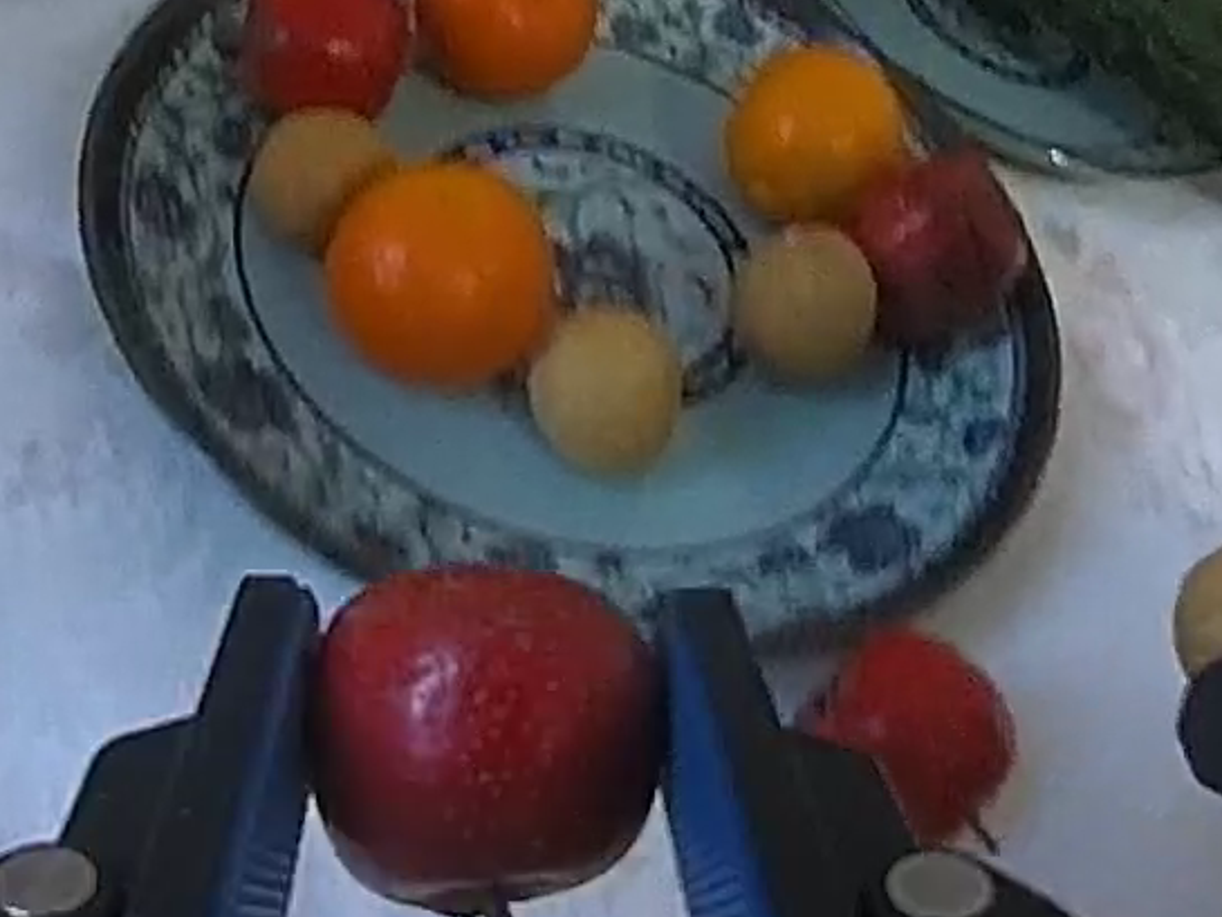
- For a loop over y counting up from 0 in top-left-origin pixel coordinates, which is reached first, the red apple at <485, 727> or the orange at <436, 263>?
- the orange
- If a radar at the camera scanned the scene, which of the red apple or the orange at <436, 263> would give the longer echo delay?
- the orange
- In a depth image where larger numbers mean farther from the camera, which would have the smaller value, the red apple or the orange at <436, 263>?
- the red apple
- With scissors working up from the picture's bottom, which of the orange at <436, 263> or the red apple do they reach first?
- the red apple
